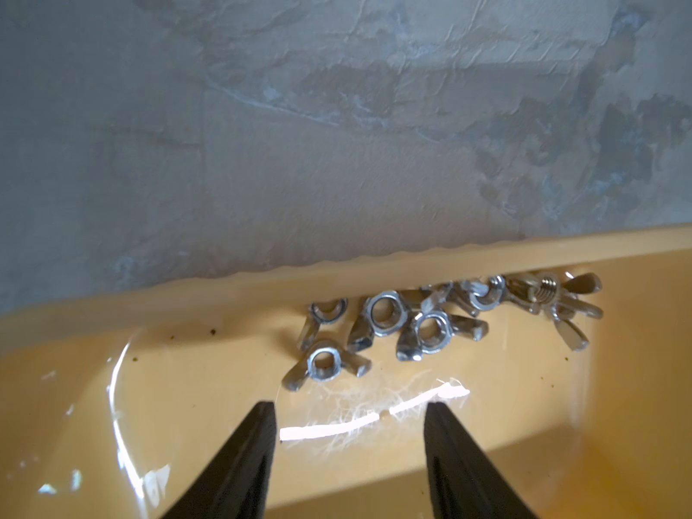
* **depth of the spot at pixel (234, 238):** 111 mm.
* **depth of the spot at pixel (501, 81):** 118 mm.
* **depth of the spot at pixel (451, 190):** 121 mm.
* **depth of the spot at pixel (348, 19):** 104 mm.
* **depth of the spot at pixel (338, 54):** 105 mm.
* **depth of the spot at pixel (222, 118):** 102 mm.
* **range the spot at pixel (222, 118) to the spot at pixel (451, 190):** 92 mm.
